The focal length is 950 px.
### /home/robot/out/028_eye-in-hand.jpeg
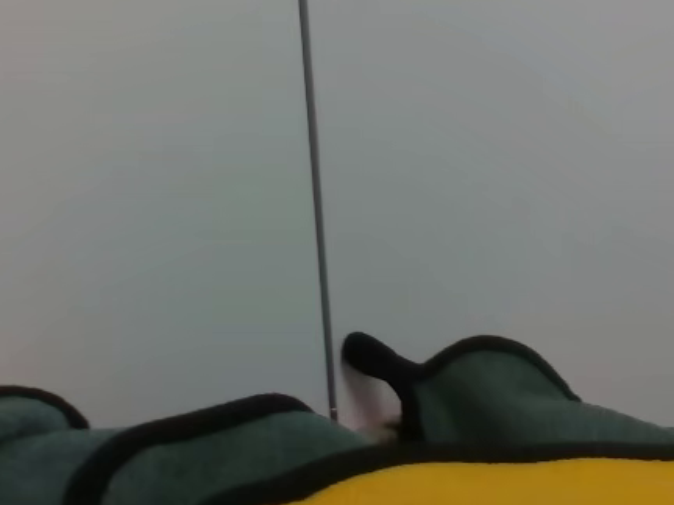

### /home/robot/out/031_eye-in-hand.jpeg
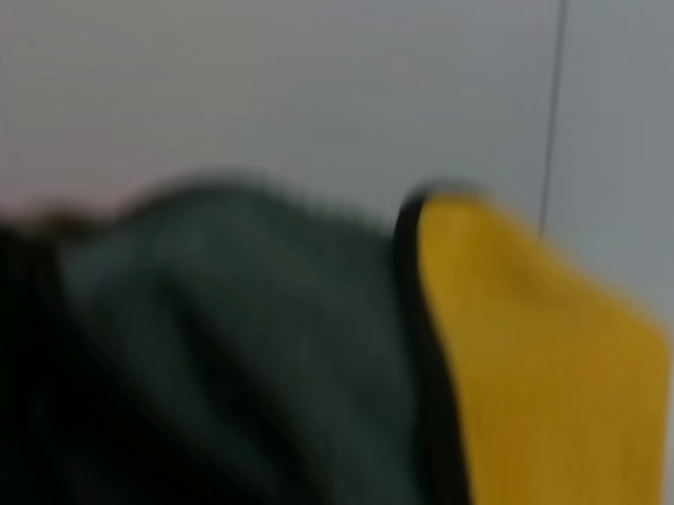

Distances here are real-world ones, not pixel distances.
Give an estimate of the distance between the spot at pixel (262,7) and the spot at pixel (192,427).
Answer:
roughly 26.1 centimeters
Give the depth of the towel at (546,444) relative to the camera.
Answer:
roughly 24.2 centimeters
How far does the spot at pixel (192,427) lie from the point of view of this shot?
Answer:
roughly 23.1 centimeters
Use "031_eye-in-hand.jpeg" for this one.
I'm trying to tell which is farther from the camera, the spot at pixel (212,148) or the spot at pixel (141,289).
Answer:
the spot at pixel (212,148)
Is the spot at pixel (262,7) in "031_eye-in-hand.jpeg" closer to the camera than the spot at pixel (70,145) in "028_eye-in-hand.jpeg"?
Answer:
nope
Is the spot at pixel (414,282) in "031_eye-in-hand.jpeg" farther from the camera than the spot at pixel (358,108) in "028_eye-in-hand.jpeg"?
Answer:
nope
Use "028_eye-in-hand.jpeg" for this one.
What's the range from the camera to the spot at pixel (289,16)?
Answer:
roughly 35.5 centimeters
